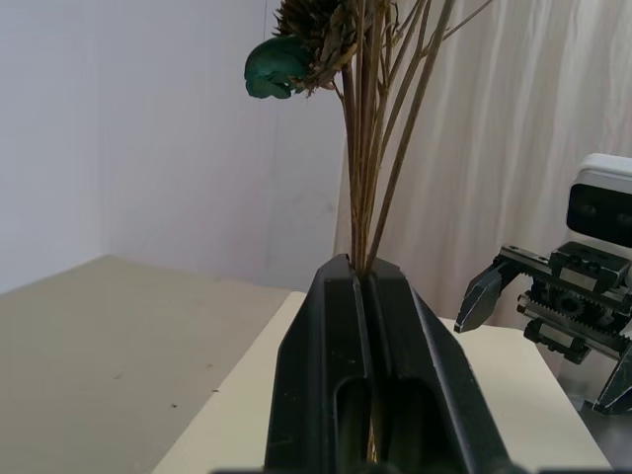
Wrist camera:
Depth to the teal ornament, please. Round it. 10 centimeters
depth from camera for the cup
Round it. Not in the image
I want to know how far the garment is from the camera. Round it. Garment not found
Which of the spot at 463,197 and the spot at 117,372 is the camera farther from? The spot at 463,197
